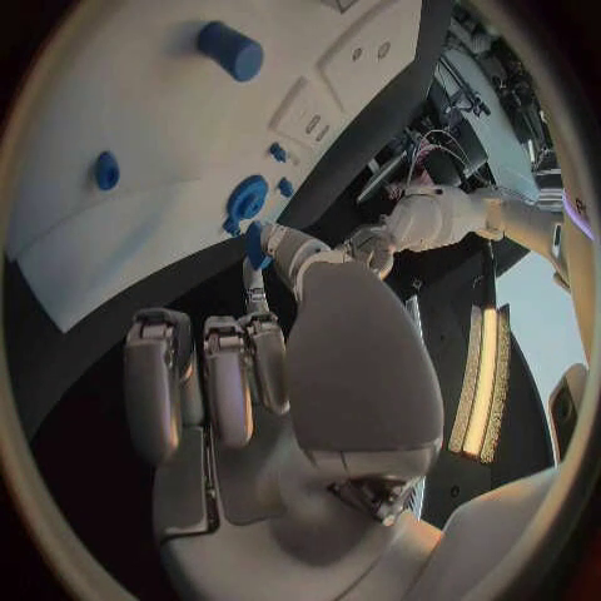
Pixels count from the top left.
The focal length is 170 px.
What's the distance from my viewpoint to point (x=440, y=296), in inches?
84.1
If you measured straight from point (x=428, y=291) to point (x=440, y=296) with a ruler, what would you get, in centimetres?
30.7
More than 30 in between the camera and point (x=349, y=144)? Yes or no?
No
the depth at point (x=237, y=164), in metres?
0.148
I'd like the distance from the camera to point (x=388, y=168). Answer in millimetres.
1191
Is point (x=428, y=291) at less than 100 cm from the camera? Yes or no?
No
